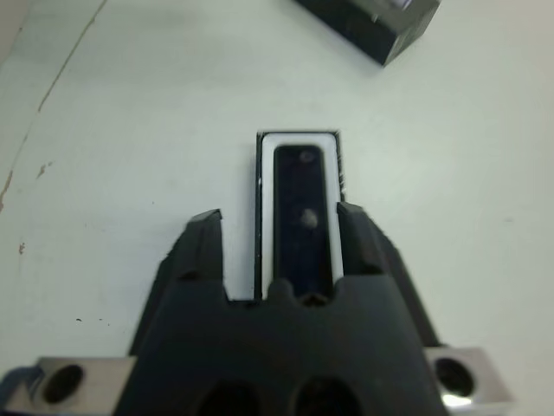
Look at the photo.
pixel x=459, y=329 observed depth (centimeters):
14.4
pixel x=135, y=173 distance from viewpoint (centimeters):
16.1
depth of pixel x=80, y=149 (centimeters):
16.3
